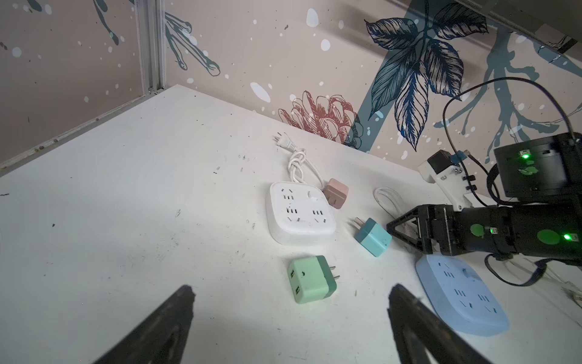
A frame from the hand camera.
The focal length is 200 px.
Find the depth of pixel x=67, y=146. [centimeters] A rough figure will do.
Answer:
28 cm
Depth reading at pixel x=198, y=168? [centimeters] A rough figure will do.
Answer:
34 cm
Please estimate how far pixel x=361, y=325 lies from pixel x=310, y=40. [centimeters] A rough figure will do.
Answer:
54 cm
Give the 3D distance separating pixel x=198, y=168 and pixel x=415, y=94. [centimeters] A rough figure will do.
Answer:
58 cm
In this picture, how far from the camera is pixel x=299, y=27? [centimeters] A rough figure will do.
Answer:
49 cm
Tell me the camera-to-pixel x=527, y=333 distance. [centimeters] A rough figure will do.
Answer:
31 cm
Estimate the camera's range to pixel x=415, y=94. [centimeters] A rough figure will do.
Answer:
56 cm
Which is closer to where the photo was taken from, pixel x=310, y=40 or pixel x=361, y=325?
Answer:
pixel x=361, y=325
